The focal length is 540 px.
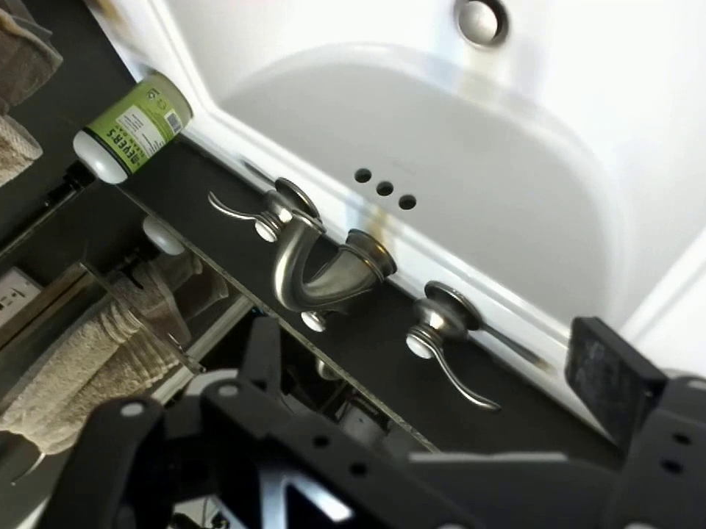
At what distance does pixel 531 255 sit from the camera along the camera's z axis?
1.301ft

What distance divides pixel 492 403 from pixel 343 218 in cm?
22.4

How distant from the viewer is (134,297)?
0.73 m

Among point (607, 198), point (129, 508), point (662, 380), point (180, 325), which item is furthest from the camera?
point (180, 325)

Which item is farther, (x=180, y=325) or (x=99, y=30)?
(x=180, y=325)

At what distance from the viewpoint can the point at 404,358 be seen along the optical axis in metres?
0.54

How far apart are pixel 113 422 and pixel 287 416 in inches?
1.33

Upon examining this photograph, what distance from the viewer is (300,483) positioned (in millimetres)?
86

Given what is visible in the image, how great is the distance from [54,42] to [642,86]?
588 millimetres

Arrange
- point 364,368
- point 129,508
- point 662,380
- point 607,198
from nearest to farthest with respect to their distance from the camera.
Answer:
point 129,508
point 662,380
point 607,198
point 364,368

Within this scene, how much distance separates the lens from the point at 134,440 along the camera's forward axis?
9.7 centimetres

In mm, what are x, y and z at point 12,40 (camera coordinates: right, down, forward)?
(-326, -215, 502)

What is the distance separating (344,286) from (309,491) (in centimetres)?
42.4

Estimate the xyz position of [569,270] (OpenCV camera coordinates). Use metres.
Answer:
(0.148, 0.004, 0.378)

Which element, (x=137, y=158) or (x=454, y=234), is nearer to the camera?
(x=454, y=234)

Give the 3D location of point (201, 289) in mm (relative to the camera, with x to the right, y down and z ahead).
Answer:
(-234, 38, 821)

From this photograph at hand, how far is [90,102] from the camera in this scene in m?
0.62

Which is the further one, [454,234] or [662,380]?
[454,234]

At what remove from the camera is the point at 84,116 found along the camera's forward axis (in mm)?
621

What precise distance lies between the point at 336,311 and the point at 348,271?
71 mm

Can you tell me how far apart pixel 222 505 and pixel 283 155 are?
44.6 cm

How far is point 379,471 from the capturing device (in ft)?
0.28

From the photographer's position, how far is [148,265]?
730 mm
